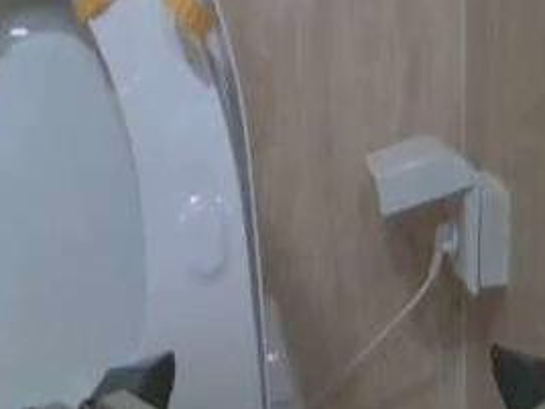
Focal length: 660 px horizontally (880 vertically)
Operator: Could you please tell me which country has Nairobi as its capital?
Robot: Nairobi is the capital of Kenya.
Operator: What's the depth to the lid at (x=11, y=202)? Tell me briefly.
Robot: I'd say 0.58 m.
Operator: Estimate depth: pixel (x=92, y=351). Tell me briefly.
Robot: Roughly 0.58 m from the viewpoint.
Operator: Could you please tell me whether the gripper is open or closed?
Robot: It looks open.
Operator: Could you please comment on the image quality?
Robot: Dim and somewhat blurry.
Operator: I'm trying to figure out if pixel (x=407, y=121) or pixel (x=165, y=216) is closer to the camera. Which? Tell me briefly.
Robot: Should be pixel (x=165, y=216).
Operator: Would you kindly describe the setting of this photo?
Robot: It looks like a bathroom, with a white toilet beside a wood-patterned wall.
